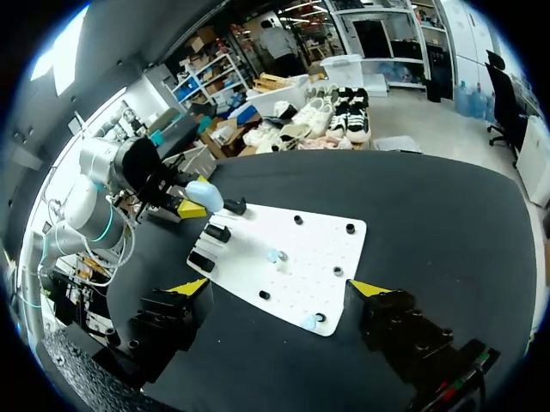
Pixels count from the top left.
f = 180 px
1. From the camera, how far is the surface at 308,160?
37.1 cm.
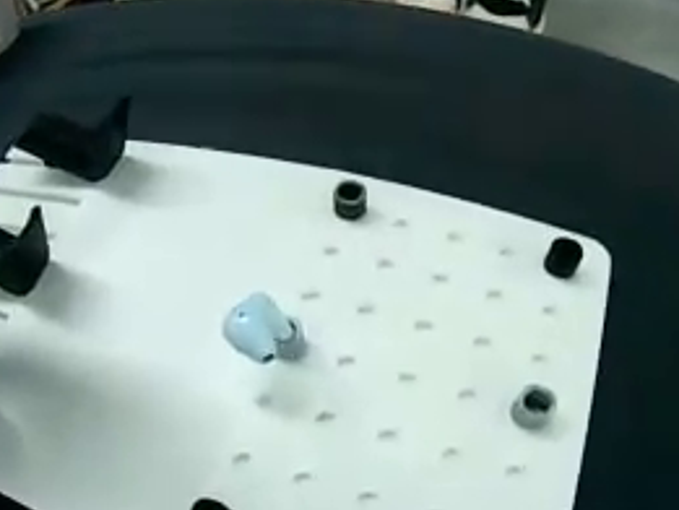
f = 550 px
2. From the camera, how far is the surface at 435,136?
24.8 cm.
